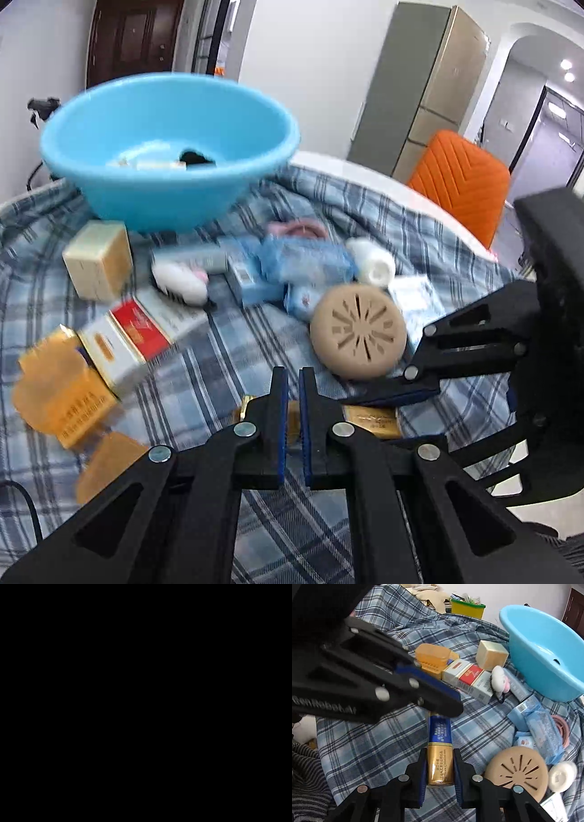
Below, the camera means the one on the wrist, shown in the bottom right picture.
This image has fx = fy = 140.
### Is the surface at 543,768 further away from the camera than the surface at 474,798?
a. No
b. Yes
b.

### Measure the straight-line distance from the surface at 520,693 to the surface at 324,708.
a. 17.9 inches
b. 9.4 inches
b.

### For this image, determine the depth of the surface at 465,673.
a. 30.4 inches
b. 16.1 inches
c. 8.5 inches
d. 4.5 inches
c.

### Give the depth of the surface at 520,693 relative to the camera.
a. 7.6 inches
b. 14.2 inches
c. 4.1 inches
a.

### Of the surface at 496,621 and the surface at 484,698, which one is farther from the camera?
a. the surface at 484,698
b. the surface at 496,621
b.

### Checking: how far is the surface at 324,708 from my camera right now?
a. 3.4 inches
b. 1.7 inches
b.

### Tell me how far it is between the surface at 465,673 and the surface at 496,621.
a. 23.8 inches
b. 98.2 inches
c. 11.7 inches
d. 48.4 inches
d.

